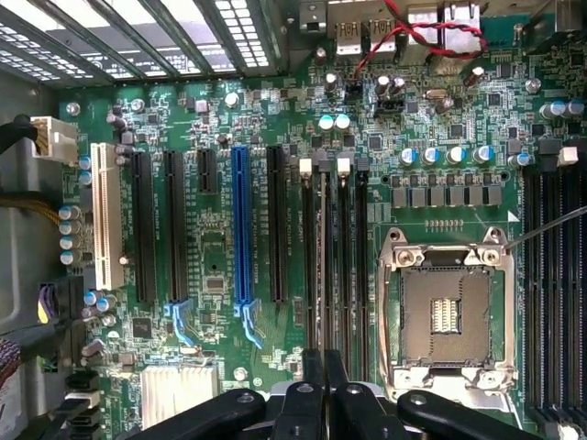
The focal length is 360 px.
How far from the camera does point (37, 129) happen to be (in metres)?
0.184

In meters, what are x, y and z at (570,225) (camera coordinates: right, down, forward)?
(0.152, 0.000, 0.196)

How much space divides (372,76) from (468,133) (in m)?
0.063

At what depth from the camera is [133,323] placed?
22.3 cm

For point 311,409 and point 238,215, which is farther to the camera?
point 238,215

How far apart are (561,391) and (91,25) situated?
30.5 cm

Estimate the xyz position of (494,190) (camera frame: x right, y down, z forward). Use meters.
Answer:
(0.111, -0.019, 0.198)

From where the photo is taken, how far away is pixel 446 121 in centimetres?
20.5

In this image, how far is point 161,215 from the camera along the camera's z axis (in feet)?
0.721

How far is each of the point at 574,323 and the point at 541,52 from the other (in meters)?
0.152

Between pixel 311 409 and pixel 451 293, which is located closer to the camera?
pixel 311 409

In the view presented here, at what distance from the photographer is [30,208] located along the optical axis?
0.205 meters

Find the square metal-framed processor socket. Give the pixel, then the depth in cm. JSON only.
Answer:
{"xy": [449, 311], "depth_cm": 20.7}

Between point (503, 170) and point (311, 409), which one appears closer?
point (311, 409)

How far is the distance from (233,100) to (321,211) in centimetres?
8.4

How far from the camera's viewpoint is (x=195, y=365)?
218 mm

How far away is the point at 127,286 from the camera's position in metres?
0.224

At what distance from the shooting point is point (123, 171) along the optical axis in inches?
8.63
